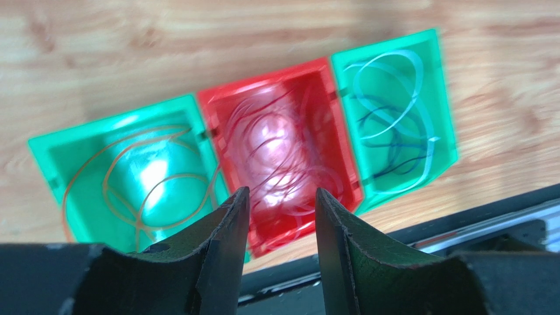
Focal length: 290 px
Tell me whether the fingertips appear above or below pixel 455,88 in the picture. Below
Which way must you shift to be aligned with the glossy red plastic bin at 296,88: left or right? Right
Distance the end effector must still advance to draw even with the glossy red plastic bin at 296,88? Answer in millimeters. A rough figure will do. 188 millimeters
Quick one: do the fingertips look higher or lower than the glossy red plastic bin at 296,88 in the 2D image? Lower
